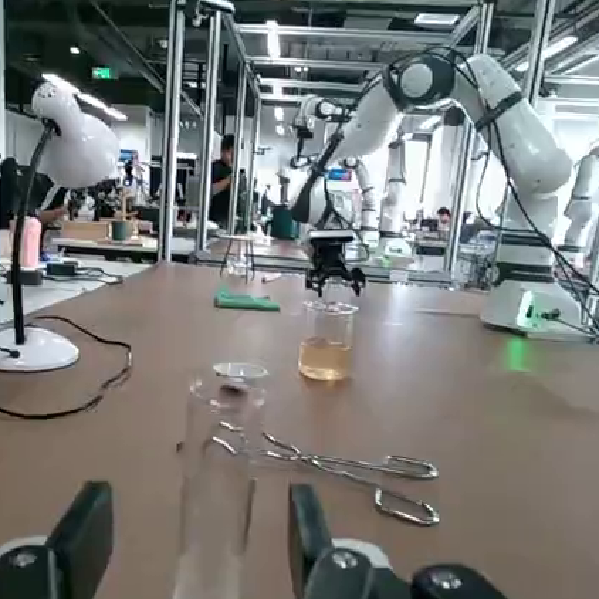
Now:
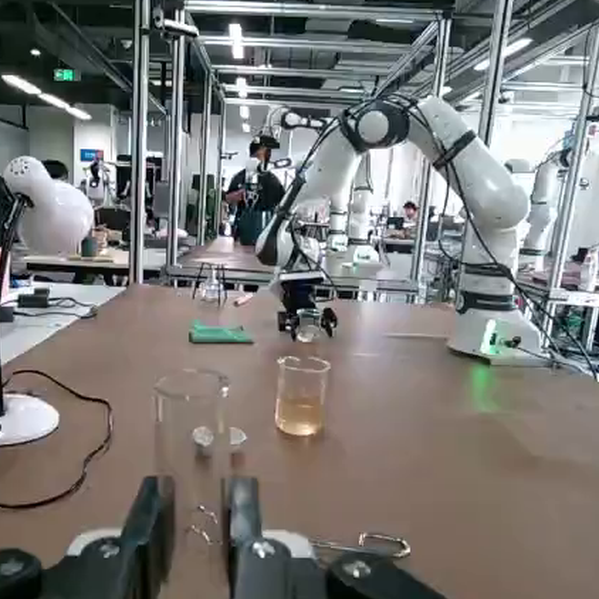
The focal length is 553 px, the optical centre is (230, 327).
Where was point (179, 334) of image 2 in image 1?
[204, 300]
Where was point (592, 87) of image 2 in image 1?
out of view
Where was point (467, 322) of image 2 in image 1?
[502, 295]
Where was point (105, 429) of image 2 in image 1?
[124, 363]
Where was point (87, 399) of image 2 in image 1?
[108, 342]
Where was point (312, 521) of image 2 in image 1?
[335, 447]
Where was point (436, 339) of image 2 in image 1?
[469, 316]
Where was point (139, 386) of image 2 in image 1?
[162, 335]
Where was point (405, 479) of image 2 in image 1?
[433, 418]
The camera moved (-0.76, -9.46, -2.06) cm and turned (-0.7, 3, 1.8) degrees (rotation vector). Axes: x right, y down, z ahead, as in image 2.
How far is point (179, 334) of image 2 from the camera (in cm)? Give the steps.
Same point in image 1: (204, 300)
Lens distortion: small
Corrected for the turn = (204, 300) rotated by (0.7, -3, -1.8) degrees = (174, 294)
Disparity in y = 294 - 334 = -40 px
Pixels from centre = 294 - 327 = -33 px
Depth = (focal length * move down - pixels from centre * move ahead) / disparity = (553 * (-9.46) - (-33) * (-2.06)) / (-40) = (-5231.38 - 67.98) / (-40) = -5299.36 / (-40) = 132.5 cm
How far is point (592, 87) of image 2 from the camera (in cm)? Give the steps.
Same point in image 1: out of view, so can't triangulate
Estimated depth: about 244.2 cm
